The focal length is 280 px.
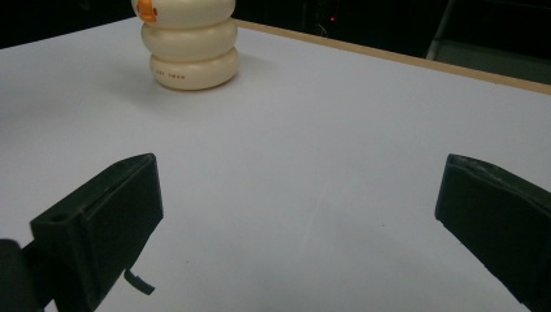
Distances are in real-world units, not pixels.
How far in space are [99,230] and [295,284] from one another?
112mm

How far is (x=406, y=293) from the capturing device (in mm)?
144

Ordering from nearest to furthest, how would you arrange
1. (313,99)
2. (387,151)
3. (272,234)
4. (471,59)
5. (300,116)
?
(272,234) → (387,151) → (300,116) → (313,99) → (471,59)

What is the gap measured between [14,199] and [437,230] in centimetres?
27.7

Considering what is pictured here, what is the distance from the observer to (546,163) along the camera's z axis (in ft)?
0.741

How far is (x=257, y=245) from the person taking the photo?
0.165 meters

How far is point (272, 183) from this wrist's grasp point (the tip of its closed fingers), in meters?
0.092

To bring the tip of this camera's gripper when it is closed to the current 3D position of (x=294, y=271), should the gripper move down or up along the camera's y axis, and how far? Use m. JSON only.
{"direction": "down", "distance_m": 0.054}

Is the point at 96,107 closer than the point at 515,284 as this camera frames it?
No

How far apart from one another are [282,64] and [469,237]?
1.078ft

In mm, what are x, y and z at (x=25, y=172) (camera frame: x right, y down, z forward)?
(-186, 12, 209)

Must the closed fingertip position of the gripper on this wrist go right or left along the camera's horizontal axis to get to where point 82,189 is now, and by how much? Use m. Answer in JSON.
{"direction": "left", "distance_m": 0.055}

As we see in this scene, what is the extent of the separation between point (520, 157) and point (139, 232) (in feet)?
0.936

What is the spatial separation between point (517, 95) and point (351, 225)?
0.285 m

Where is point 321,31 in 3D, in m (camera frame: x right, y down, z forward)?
(0.322, -0.849, 1.910)

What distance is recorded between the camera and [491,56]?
1.338 meters

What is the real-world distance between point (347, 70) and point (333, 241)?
25.4 cm

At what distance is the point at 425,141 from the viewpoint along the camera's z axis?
0.807ft

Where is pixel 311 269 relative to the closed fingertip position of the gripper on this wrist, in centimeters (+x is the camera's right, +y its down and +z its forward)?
(1.1, 5.3, 4.1)

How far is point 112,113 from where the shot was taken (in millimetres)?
273

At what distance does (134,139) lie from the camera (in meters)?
0.242

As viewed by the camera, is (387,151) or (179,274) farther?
(387,151)

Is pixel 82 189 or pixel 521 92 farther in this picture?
pixel 521 92

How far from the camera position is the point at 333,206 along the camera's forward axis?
0.619 feet

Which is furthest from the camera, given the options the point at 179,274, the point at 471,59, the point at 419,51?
the point at 419,51

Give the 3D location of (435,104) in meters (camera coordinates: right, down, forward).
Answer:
(0.170, -0.055, 0.295)

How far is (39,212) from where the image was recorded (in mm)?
181
